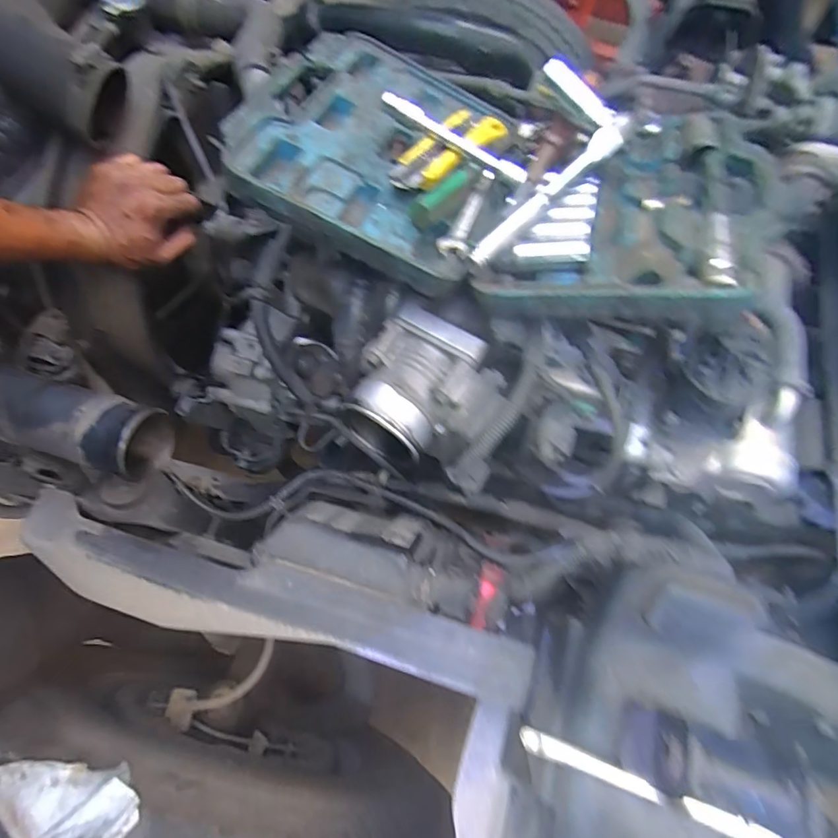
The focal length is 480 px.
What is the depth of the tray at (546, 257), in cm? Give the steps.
Edge pixels: (224, 150), (775, 222)
Physical size ≈ 43.2 cm
Size in pixels = sqrt((775 - 224)^2 + (222 - 150)^2) = 556 px
Depth = focal length * physical size / size in pixels = 480 * 43.2 / 556 = 37.3 cm
